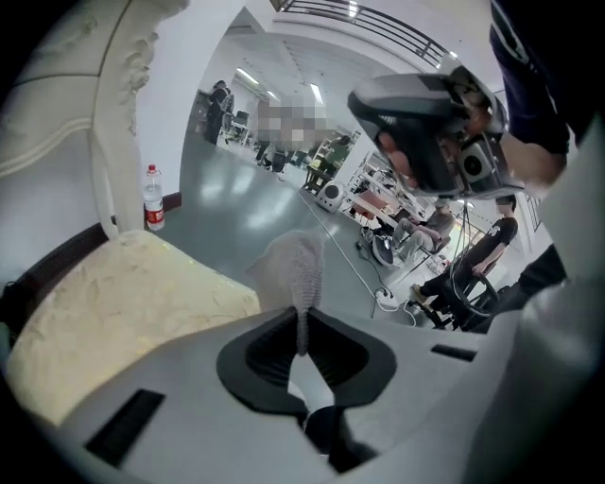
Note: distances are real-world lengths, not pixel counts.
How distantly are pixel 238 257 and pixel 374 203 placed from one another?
284.8 centimetres

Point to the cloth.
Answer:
(293, 268)

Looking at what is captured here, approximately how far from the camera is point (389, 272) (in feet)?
4.690

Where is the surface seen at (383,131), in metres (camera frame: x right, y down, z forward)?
(0.075, -0.095, 0.100)

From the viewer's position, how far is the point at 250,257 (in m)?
0.749

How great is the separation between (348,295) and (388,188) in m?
1.763

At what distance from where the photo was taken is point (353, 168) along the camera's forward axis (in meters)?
1.840

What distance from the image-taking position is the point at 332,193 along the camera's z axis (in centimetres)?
177.5

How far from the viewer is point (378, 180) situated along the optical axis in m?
1.906

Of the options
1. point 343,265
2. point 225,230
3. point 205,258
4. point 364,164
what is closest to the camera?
point 205,258

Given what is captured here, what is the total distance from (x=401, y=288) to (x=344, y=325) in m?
1.666

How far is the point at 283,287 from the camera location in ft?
0.380

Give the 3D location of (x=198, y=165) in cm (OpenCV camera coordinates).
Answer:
(-110.9, -78.9, 128.5)

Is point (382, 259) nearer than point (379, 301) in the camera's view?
No

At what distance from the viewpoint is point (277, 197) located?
5.102 feet

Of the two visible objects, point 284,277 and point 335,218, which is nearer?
point 284,277

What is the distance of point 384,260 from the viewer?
1439mm

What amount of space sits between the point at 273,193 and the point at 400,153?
1.598 m
